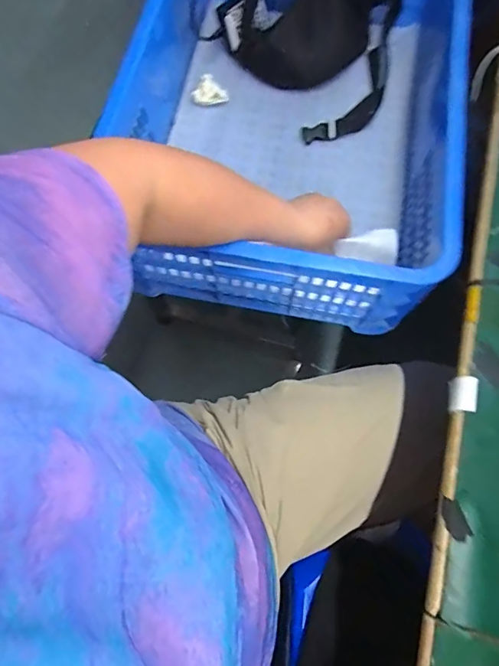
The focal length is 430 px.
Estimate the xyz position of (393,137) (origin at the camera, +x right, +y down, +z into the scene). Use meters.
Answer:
(0.229, -0.312, 0.682)

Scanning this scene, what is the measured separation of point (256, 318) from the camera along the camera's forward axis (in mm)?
1123

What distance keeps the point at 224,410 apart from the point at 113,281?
1.014 feet

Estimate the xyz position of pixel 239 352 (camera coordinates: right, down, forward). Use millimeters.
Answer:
(-26, 53, 1151)

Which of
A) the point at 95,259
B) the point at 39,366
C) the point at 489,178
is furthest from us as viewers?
the point at 489,178

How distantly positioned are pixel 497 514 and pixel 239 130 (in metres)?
0.638

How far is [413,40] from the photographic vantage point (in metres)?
0.738

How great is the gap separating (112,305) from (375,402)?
13.21 inches

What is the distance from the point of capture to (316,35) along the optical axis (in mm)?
686

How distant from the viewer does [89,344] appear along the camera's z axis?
243mm

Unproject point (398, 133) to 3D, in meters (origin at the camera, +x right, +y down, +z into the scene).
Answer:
(0.238, -0.318, 0.683)

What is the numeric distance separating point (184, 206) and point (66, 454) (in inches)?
9.42

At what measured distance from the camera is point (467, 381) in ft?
1.169

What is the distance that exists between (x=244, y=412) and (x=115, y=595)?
12.92 inches

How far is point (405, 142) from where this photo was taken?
676 millimetres

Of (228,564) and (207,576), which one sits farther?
(228,564)

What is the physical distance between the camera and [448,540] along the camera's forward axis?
31.9 cm

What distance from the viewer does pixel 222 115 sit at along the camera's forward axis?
715 millimetres

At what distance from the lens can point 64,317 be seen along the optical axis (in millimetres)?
210

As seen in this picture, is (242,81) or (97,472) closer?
(97,472)

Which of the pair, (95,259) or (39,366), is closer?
(39,366)

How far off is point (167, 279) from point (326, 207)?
0.225 meters

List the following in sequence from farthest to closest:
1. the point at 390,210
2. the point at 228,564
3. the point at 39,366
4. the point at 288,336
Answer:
the point at 288,336 → the point at 390,210 → the point at 228,564 → the point at 39,366
